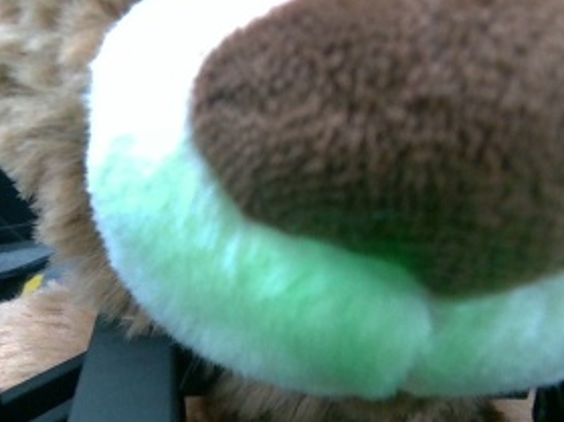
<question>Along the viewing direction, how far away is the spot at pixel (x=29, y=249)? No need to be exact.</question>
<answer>163 cm</answer>
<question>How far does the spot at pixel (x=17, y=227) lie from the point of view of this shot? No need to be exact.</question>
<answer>164 cm</answer>
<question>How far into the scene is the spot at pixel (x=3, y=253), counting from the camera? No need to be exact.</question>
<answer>161 cm</answer>
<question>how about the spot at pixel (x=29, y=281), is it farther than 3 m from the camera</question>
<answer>no</answer>
